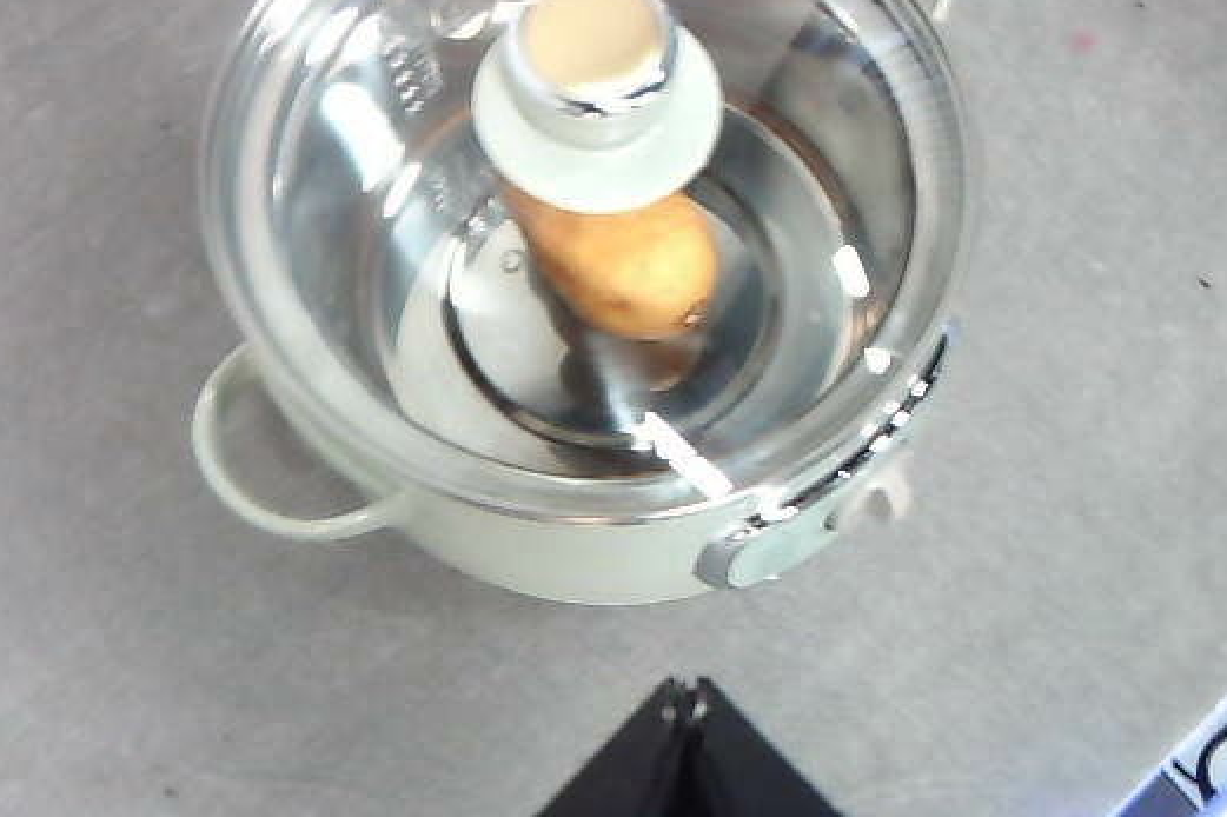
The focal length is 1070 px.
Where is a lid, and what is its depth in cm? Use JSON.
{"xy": [582, 215], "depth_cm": 30.9}
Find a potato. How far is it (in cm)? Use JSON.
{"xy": [634, 271], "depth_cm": 35.3}
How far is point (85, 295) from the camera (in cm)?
47.3
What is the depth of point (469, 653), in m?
0.436
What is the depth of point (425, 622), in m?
0.438
